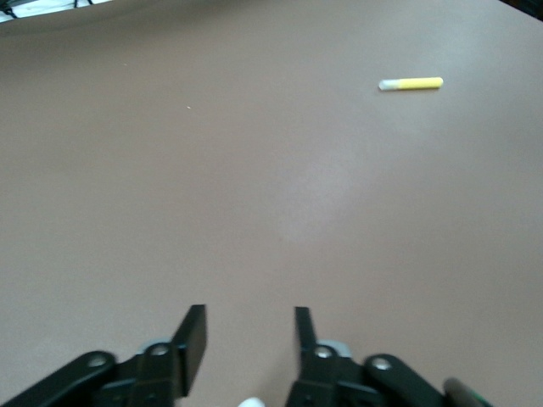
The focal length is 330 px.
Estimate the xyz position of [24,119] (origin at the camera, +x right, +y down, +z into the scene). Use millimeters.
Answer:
(-311, -107, 405)

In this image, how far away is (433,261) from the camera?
381 mm

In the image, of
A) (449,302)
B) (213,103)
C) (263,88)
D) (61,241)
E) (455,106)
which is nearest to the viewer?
(61,241)

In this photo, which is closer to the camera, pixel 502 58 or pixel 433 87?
pixel 433 87

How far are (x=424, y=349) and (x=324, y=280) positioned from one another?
117mm

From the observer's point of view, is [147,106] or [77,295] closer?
[77,295]

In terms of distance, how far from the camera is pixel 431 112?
1.814ft

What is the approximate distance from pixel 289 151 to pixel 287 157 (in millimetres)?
12

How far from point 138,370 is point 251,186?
30.7 centimetres

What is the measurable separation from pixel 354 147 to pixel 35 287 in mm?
407

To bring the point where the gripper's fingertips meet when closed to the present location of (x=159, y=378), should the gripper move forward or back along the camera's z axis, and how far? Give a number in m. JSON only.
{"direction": "back", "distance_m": 0.068}

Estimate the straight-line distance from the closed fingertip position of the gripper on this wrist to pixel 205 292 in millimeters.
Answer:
166

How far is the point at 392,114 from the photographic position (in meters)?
0.531

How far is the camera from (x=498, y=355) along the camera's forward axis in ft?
1.074

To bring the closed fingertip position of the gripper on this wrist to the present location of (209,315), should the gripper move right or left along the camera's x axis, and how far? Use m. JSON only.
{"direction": "left", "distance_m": 0.049}

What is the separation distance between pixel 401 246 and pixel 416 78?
14.94 inches

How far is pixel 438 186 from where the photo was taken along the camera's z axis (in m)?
0.453

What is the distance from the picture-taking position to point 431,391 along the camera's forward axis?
0.095m

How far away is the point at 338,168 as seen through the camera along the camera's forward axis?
1.454ft

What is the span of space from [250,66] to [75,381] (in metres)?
0.532

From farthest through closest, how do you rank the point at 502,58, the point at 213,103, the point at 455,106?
1. the point at 502,58
2. the point at 455,106
3. the point at 213,103

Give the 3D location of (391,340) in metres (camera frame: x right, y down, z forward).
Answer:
(0.116, 0.133, 0.320)

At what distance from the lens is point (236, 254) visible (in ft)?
1.138

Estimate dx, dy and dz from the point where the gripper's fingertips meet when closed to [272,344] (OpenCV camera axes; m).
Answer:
(0.010, 0.069, 0.137)

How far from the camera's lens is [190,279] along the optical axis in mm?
324

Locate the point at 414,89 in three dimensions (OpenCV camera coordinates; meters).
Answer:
(0.253, -0.208, 0.586)

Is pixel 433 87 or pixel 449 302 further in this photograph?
pixel 433 87
